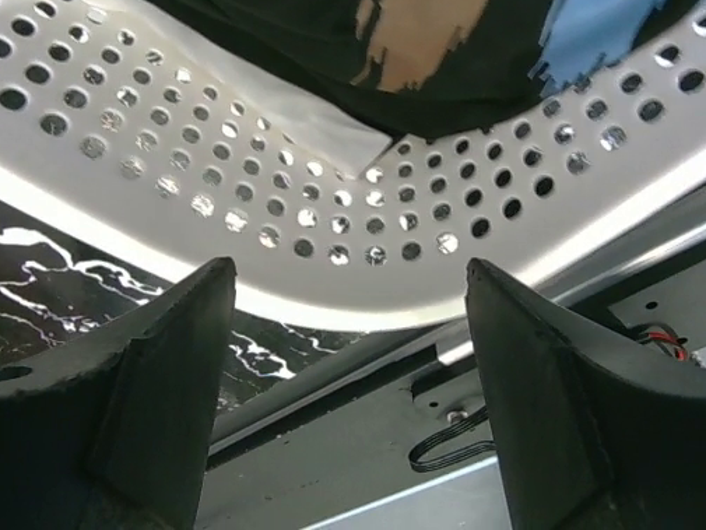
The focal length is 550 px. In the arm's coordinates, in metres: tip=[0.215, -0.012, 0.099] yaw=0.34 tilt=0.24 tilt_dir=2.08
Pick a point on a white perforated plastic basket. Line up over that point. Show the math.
White perforated plastic basket: pixel (48, 99)
Where the gripper would land: (355, 152)
Gap right in the picture ≈ -0.084 m
Gap up in the picture ≈ 0.038 m
Picture right, in the arm's axes = (cos(yaw), sin(yaw)) = (cos(0.34), sin(0.34)) = (0.943, 0.333)
Picture up, in the arm's axes = (-sin(yaw), cos(yaw)) = (-0.333, 0.943)
Move = gap right × picture right + gap up × picture up = -0.084 × (0.943, 0.333) + 0.038 × (-0.333, 0.943) = (-0.092, 0.008) m
Target = tip + move = (0.215, -0.012) + (-0.092, 0.008) = (0.123, -0.004) m
Length of the move = √((-0.092)² + 0.008²) = 0.092 m
Lined up before moving (within 0.02 m)? 0.092 ≥ 0.02, so no
